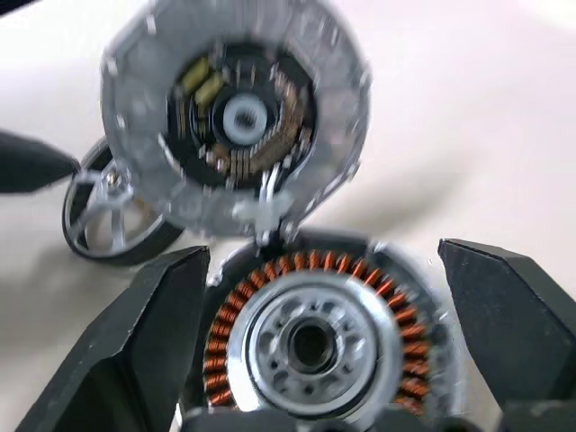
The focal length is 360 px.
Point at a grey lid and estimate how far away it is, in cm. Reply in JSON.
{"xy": [145, 60], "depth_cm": 11.1}
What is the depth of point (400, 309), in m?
0.131
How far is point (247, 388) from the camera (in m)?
0.123
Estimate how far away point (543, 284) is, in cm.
6.9
